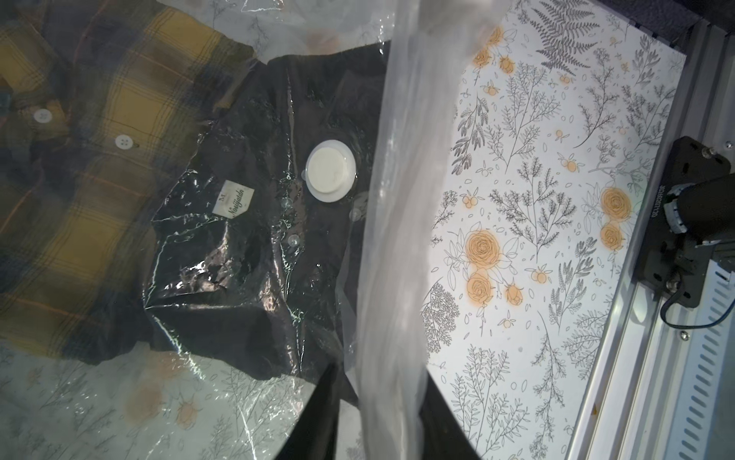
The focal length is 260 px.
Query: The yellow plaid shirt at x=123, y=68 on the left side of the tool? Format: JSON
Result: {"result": true}
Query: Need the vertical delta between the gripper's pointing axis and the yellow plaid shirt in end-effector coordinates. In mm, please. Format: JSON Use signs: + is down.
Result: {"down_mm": -103}
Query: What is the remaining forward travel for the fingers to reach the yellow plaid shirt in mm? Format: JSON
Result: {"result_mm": 200}
